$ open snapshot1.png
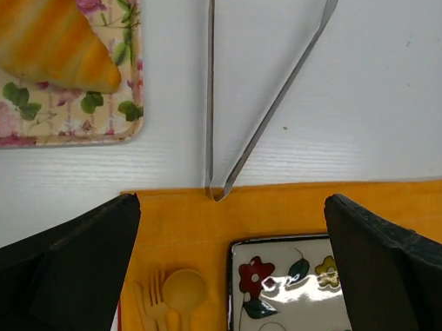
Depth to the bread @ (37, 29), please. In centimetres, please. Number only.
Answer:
26.5
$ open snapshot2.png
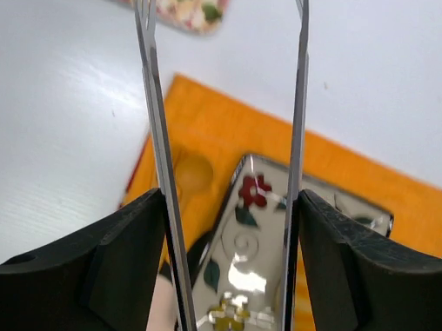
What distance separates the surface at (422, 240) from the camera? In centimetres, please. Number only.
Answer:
43.2
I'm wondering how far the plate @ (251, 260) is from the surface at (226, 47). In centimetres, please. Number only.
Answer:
23.8
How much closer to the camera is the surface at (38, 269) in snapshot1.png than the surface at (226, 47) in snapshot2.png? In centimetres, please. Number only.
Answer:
29.1
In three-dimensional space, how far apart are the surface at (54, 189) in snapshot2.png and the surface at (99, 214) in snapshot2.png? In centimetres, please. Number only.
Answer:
5.0
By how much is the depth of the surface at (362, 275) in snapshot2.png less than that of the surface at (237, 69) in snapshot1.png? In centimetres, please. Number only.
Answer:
28.7
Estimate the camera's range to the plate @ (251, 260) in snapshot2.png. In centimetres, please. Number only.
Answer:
38.2
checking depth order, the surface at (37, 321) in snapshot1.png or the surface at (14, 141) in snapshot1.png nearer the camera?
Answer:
surface at (37, 321) in snapshot1.png
